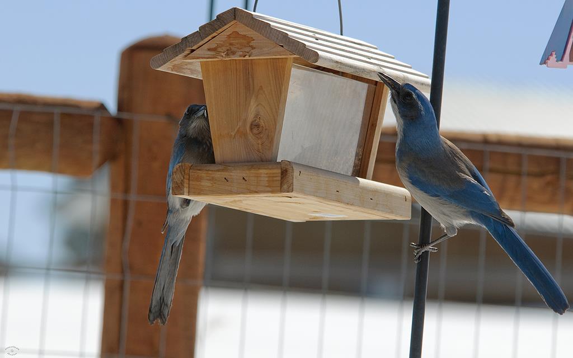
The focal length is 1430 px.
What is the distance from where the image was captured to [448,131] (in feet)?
23.8

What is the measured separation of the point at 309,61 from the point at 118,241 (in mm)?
2923

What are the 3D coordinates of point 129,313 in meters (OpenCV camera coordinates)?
(-0.75, 0.64, 6.81)

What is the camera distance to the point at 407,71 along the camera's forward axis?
16.6 ft

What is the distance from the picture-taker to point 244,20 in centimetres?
441

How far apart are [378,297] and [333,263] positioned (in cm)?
1700

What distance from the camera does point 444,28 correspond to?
13.6 feet

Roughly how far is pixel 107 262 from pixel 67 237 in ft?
59.9

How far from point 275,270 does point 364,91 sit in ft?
63.5

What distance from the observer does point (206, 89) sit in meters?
4.98

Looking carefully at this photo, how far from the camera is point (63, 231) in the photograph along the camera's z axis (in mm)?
24922

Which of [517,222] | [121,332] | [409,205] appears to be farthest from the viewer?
[517,222]

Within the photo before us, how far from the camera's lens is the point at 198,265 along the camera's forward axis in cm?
693

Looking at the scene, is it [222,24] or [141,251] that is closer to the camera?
[222,24]

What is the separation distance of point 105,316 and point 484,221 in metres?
2.52

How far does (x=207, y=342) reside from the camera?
52.6 ft

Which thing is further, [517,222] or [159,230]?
[517,222]

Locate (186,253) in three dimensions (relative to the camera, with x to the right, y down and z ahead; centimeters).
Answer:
(-48, 36, 691)

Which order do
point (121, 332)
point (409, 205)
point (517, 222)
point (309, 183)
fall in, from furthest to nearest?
point (517, 222)
point (121, 332)
point (409, 205)
point (309, 183)

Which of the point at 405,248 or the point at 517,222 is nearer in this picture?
the point at 405,248

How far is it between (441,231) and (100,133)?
4.28 meters

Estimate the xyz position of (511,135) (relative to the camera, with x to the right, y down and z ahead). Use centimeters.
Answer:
(112, -22, 712)

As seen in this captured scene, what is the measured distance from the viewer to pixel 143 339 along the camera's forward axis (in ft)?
22.4
